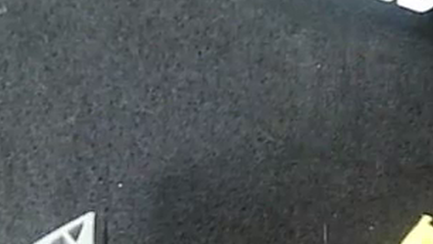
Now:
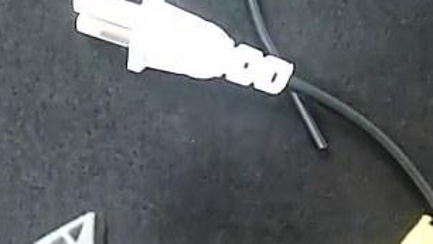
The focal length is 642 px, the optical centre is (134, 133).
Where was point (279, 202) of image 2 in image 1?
[417, 138]
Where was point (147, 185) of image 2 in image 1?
[264, 114]
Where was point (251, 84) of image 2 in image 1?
[394, 0]
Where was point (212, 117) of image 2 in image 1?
[343, 38]
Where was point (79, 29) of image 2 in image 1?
out of view
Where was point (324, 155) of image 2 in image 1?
out of view
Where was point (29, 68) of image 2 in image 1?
out of view
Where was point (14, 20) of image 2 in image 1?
out of view
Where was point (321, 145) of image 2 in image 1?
out of view
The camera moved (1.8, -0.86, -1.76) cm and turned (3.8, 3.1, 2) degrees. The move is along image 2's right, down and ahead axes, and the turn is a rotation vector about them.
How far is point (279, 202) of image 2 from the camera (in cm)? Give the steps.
Match in image 1: (417, 138)
Lens distortion: small
With the camera's turn undone = (417, 138) rotated by (-3.8, -3.1, -2) degrees = (378, 171)
Shift in x = 378 - 279 = 99 px
Pixels from centre = 378 - 134 = 244 px
Depth = (focal length * move right - pixels from centre * move ahead) / shift = (642 * 1.8 - 244 * (-1.76)) / 99 = (1155.6 - (-429.44)) / 99 = 1585.04 / 99 = 16.0 cm
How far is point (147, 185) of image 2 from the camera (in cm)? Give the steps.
Match in image 1: (264, 114)
Lens distortion: small
With the camera's turn undone = (264, 114) rotated by (-3.8, -3.1, -2) degrees = (228, 153)
Shift in x = 228 - 147 = 81 px
Pixels from centre = 228 - 134 = 94 px
Depth = (focal length * move right - pixels from centre * move ahead) / shift = (642 * 1.8 - 94 * (-1.76)) / 81 = (1155.6 - (-165.44)) / 81 = 1321.04 / 81 = 16.3 cm
